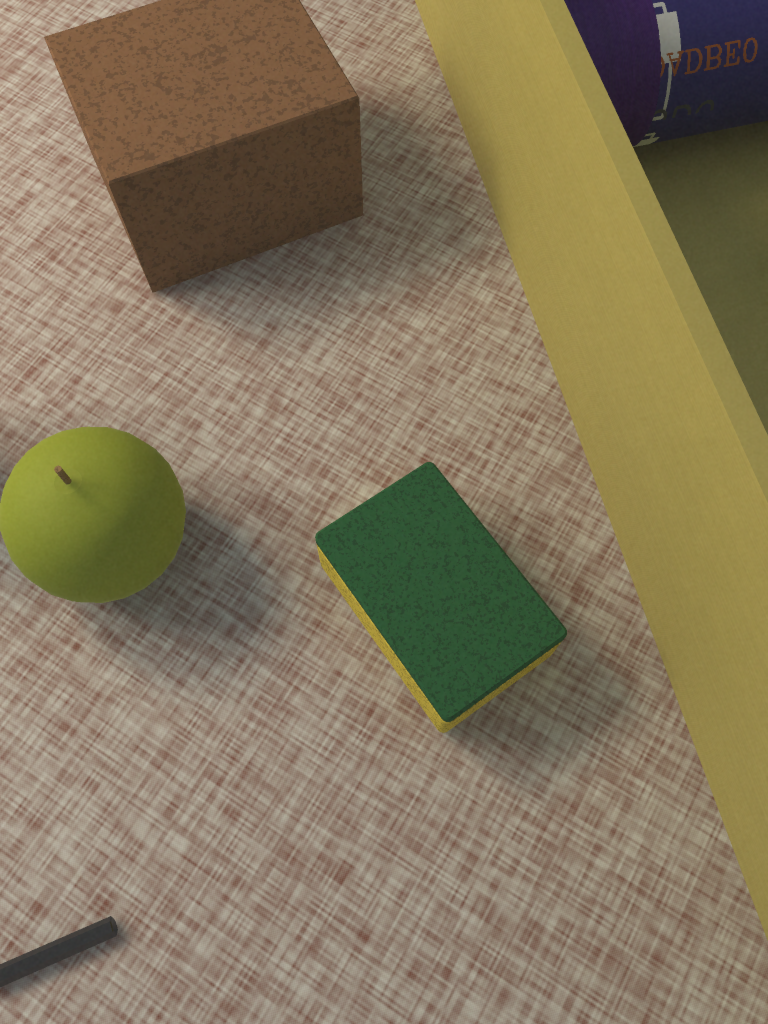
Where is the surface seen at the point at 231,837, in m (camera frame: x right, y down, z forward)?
(-0.056, 0.120, 0.319)

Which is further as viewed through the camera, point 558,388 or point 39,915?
point 558,388

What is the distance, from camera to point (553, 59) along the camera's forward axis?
0.315 m

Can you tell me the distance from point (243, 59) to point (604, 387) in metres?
0.208

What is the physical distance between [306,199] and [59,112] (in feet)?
0.522

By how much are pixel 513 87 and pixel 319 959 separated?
34.9cm

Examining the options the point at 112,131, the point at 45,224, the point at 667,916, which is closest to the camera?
the point at 667,916

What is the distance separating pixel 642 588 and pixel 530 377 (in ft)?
0.359

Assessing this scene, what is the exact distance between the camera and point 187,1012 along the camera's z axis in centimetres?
29.8

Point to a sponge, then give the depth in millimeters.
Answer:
(438, 595), 319 millimeters

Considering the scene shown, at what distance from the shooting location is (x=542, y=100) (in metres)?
0.335

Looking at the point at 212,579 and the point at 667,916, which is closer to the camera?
the point at 667,916

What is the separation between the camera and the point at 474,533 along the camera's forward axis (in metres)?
0.329

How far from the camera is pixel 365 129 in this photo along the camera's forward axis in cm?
45.0

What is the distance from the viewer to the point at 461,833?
32.0 cm

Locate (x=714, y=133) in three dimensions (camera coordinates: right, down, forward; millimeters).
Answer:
(170, -195, 445)

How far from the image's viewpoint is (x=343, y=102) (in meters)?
0.361

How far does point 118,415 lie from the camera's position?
1.267 ft
